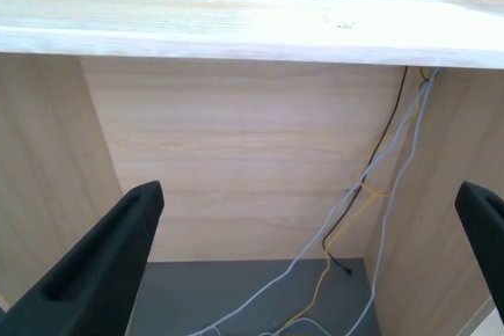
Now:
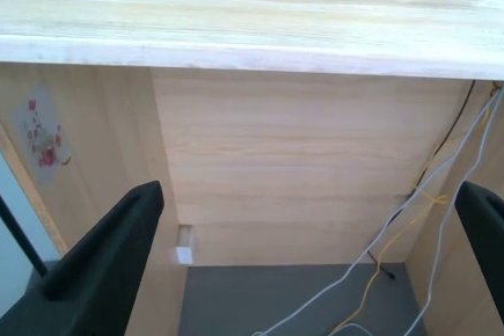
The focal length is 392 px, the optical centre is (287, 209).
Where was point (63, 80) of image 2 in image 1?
out of view
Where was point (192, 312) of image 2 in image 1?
[145, 306]
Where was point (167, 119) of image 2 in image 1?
[103, 114]
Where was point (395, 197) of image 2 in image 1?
[344, 191]
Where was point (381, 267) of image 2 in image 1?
[337, 262]
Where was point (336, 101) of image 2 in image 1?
[270, 95]
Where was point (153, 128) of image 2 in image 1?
[86, 121]
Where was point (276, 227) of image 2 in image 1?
[228, 222]
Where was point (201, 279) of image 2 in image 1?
[156, 274]
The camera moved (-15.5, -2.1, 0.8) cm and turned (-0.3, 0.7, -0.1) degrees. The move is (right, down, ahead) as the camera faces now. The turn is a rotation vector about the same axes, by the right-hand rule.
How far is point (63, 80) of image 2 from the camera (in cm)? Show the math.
Same point in image 1: out of view, so can't triangulate
Estimated depth ~ 42.0 cm
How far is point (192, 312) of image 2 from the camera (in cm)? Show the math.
Same point in image 1: (145, 306)
Lens distortion: small
Without the rotation = (145, 306) rotated by (0.3, -0.7, 0.1) degrees = (140, 304)
Disparity in x = 140 - 192 = -52 px
Pixels from centre = 140 - 287 = -147 px
Depth = (focal length * move right - pixels from centre * move ahead) / disparity = (392 * (-15.5) - (-147) * 0.8) / (-52) = (-6076 - (-117.6)) / (-52) = -5958.4 / (-52) = 114.6 cm
